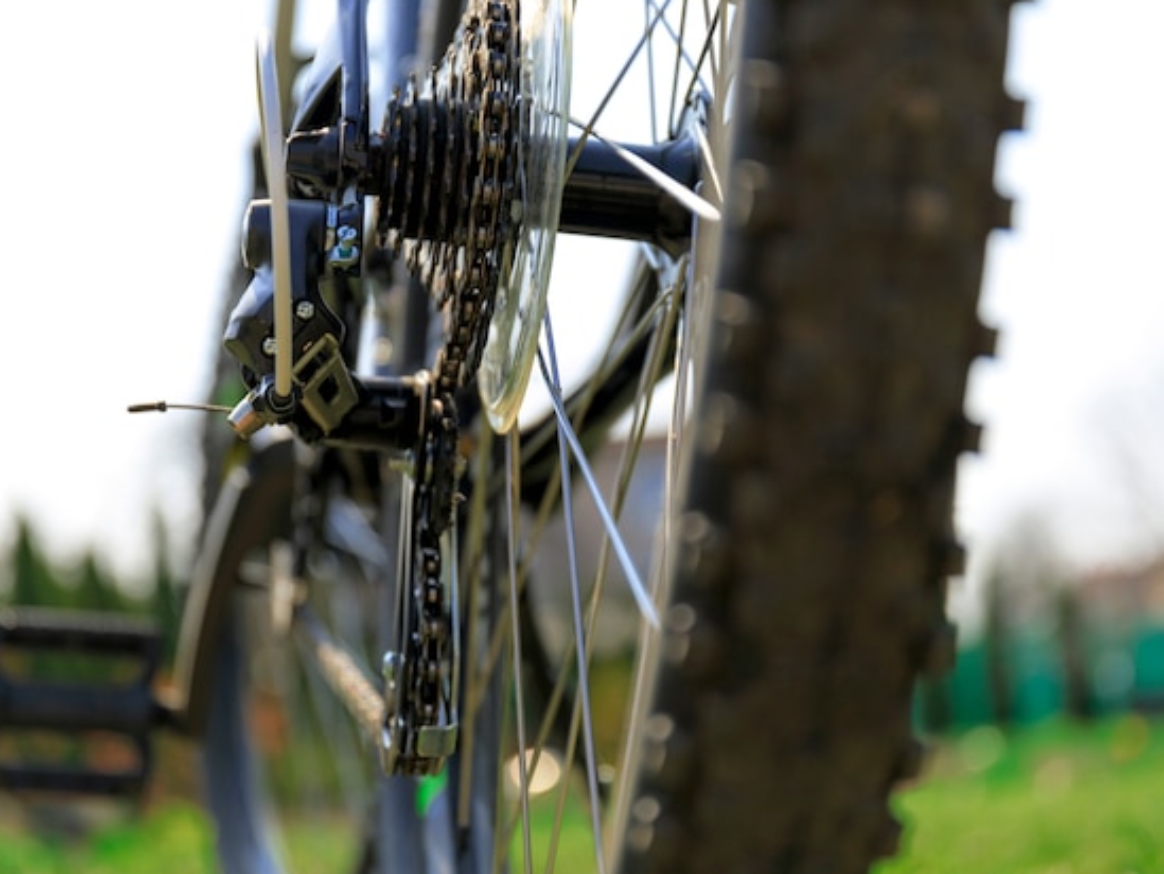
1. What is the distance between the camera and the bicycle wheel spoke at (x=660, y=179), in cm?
82.8 cm
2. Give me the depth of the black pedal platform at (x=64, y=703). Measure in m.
1.299 m
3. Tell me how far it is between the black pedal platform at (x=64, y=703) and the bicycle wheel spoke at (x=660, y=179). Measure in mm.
593 mm
